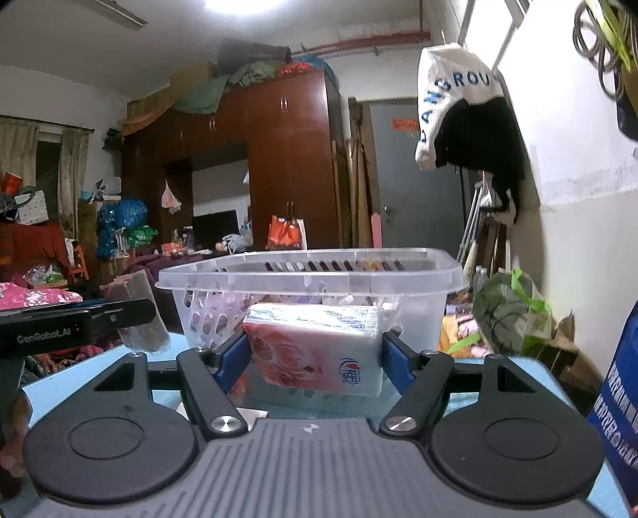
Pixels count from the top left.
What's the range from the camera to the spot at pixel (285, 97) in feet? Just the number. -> 7.7
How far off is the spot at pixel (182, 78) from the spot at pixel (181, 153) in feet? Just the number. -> 3.2
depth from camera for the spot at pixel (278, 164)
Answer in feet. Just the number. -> 8.0
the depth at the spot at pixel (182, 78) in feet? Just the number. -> 8.7
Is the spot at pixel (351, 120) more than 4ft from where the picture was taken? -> yes
